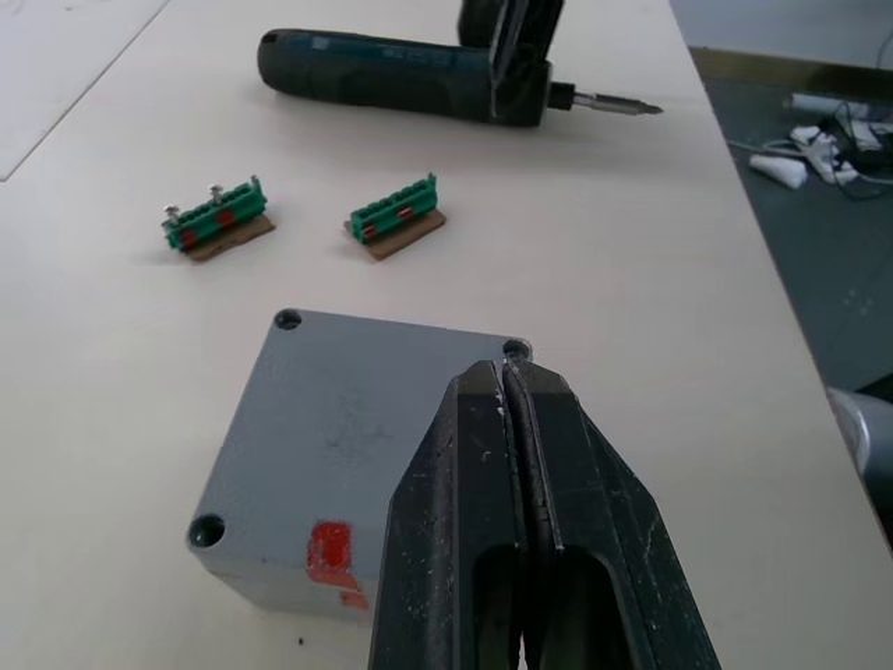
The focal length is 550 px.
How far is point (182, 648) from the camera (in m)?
0.146
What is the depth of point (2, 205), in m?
0.252
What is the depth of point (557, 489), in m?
0.062
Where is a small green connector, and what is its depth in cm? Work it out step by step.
Position in the image: (380, 217)
Edge pixels: (352, 231), (435, 190)
Apparent span = √((435 - 352)² + (231 - 190)²) = 93 px
Actual span ≈ 4.3 cm
Depth = focal length × actual span / apparent span = 550 × 4.3 / 93 = 25.4 cm
